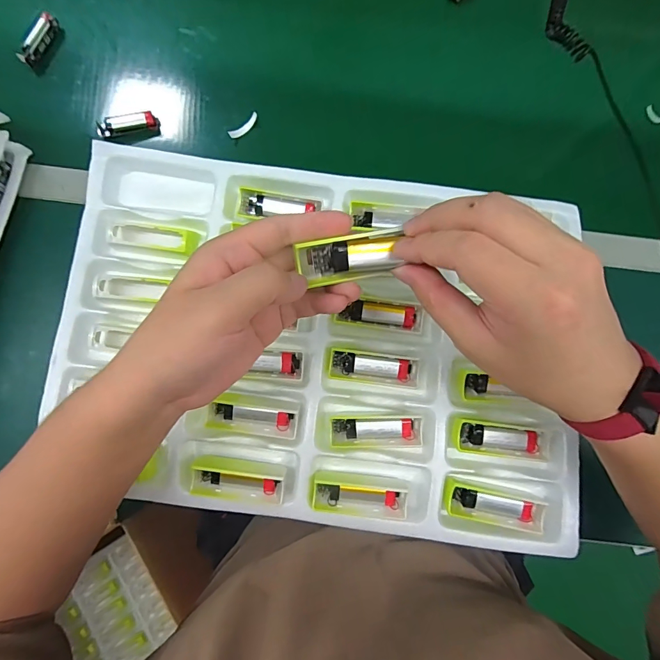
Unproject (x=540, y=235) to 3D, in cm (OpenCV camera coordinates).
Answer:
(9.4, -4.2, 17.0)

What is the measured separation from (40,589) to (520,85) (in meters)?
0.955

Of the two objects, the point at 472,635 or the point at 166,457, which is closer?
the point at 472,635

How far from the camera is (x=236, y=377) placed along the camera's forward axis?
0.248 meters

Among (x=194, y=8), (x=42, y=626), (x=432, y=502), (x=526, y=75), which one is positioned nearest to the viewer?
(x=42, y=626)

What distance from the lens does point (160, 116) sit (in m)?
0.489

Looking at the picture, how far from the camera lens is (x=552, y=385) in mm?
196

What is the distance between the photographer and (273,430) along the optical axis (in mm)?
331

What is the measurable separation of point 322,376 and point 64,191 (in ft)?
1.301

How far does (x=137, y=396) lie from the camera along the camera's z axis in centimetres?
19.3

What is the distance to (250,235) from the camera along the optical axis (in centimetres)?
21.7

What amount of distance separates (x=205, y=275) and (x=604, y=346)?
204 millimetres

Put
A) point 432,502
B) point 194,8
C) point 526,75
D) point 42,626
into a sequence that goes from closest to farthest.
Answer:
point 42,626 → point 432,502 → point 194,8 → point 526,75

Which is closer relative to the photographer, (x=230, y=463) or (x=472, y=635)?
(x=472, y=635)

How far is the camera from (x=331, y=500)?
0.325 m

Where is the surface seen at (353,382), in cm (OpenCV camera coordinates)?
(2.1, 4.7, 33.7)

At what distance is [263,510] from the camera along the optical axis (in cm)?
32.3

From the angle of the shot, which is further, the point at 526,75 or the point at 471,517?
the point at 526,75

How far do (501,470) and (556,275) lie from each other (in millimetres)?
228

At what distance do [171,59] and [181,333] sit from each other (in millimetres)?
491

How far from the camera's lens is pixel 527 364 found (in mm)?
192

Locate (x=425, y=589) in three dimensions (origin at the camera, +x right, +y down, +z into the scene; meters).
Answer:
(0.073, 0.199, 0.293)

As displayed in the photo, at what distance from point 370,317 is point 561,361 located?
18.2 centimetres
